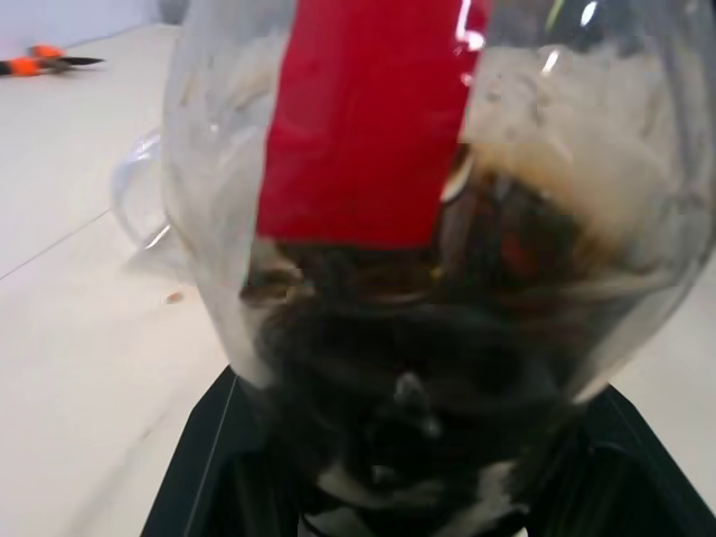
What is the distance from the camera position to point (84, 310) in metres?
0.220

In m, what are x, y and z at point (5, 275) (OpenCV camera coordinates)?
(-0.201, 0.003, 0.245)

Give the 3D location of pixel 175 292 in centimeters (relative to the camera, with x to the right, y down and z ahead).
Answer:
(-9.5, 1.2, 22.6)

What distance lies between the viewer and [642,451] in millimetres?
66

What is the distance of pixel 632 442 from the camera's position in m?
0.067

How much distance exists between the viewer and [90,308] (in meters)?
0.221

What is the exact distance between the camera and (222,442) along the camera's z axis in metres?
0.064

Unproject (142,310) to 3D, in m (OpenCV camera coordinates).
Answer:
(-0.108, 0.020, 0.218)

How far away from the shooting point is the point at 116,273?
241mm

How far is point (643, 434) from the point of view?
73mm

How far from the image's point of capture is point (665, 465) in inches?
2.61

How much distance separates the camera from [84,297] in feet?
0.748
